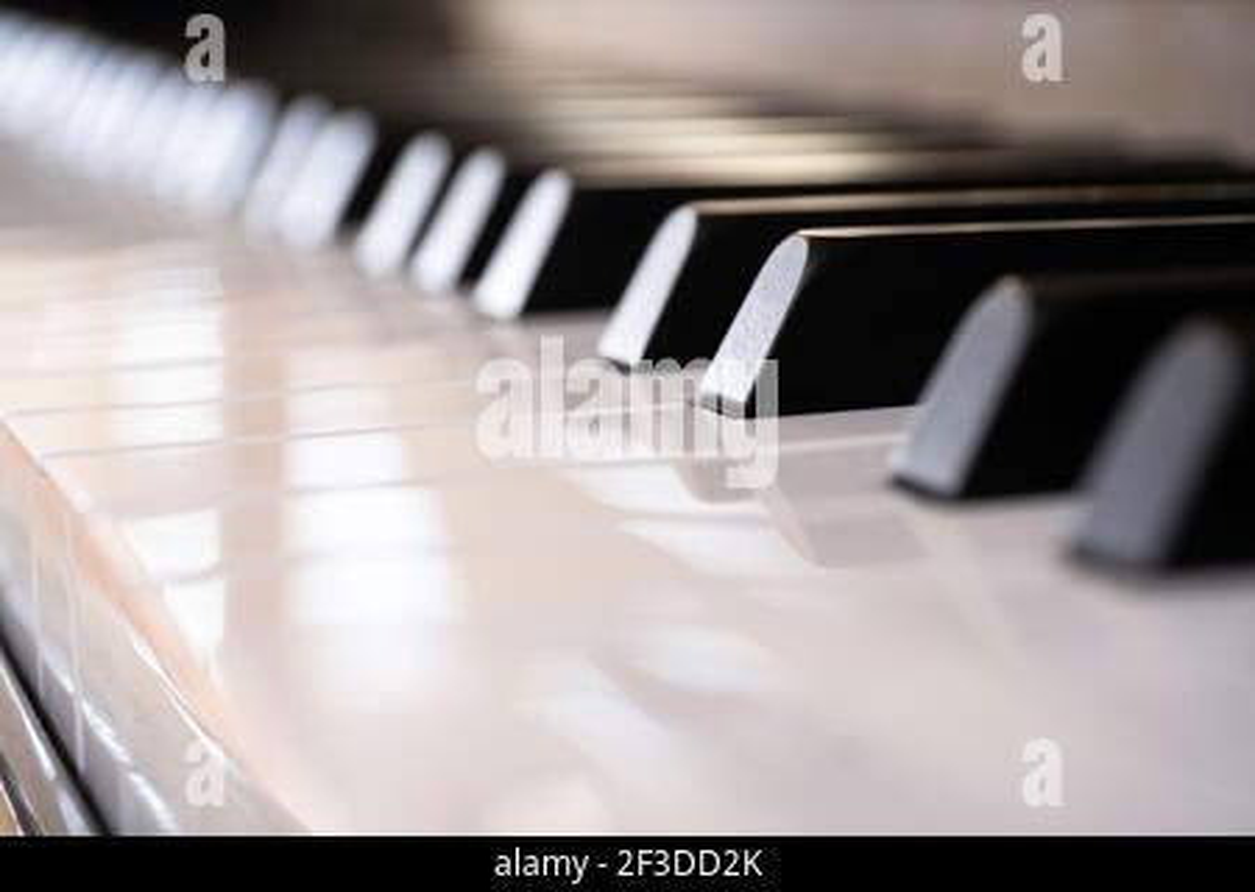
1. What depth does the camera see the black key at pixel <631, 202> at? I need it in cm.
29.1 centimeters
